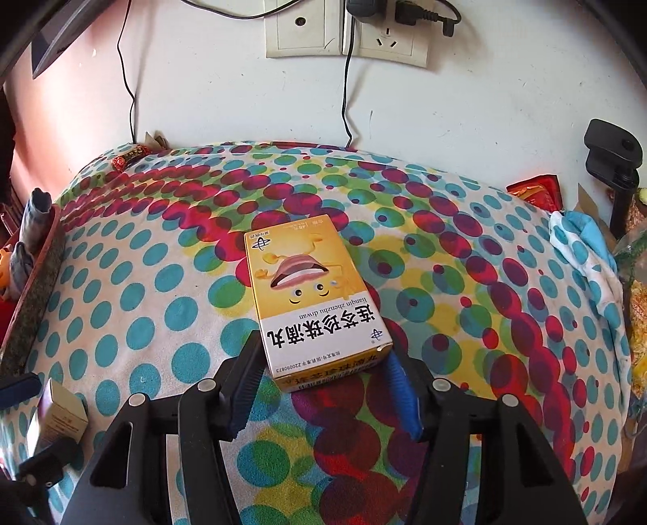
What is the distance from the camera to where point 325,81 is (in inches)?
8.18

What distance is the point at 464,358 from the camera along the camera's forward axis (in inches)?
4.64

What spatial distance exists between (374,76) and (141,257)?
0.277m

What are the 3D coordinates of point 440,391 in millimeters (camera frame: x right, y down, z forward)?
(40, 40, 72)

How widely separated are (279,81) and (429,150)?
0.188 m

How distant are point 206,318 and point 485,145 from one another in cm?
31.2

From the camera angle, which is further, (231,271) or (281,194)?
(281,194)

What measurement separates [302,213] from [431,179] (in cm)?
14.5

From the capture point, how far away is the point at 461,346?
12.3 centimetres

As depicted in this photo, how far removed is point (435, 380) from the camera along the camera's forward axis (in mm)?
78

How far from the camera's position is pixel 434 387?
74 millimetres

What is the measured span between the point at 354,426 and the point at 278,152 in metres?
0.276

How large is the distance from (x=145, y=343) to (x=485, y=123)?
35.7 cm

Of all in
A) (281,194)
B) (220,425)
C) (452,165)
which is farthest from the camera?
(452,165)

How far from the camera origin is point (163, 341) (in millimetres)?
123

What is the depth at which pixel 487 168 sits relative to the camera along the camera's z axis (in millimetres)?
225

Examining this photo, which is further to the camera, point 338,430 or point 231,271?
point 231,271

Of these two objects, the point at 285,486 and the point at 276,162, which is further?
the point at 276,162

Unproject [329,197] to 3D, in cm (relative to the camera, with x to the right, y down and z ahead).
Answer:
(0.6, -6.6, 20.6)

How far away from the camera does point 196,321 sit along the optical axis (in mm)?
133

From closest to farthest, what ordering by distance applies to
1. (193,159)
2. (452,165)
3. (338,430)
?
1. (338,430)
2. (452,165)
3. (193,159)

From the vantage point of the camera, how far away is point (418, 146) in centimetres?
23.9

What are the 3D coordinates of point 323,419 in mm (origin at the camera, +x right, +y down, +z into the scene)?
(1, 68, 102)
